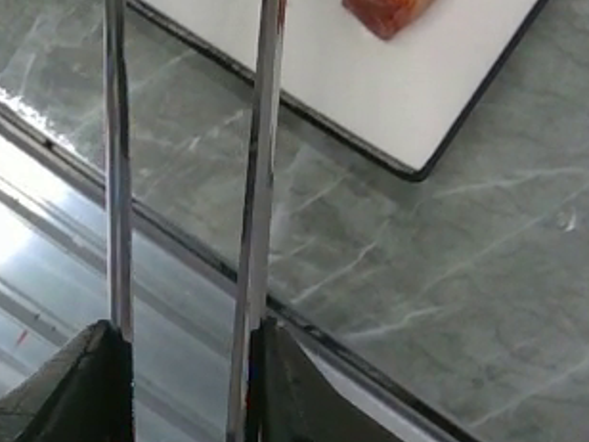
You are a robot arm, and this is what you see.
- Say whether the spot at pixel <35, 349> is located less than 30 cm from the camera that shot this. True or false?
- true
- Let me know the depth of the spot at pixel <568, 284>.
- about 25.4 cm
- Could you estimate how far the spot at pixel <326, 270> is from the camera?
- about 24.7 cm
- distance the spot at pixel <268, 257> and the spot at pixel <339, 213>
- about 2.7 cm
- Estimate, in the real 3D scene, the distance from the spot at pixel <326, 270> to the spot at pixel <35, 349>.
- about 9.9 cm
